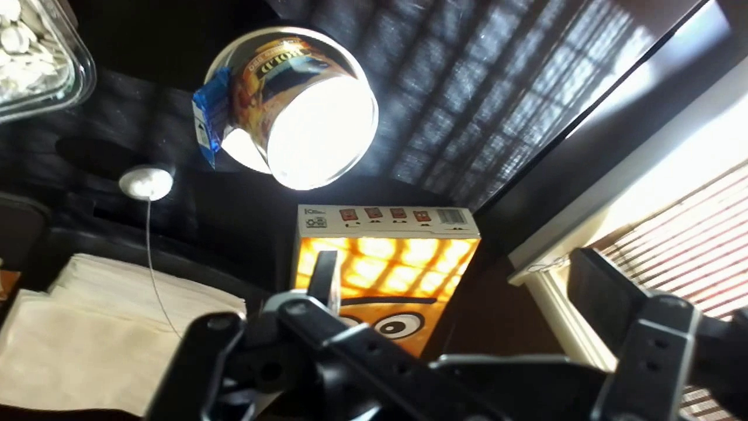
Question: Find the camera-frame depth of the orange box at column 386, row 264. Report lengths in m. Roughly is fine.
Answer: 0.46

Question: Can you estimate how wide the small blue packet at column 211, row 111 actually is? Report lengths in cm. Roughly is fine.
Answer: 2

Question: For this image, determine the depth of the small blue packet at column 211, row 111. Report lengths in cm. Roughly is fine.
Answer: 27

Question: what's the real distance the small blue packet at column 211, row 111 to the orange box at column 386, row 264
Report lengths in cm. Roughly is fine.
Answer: 25

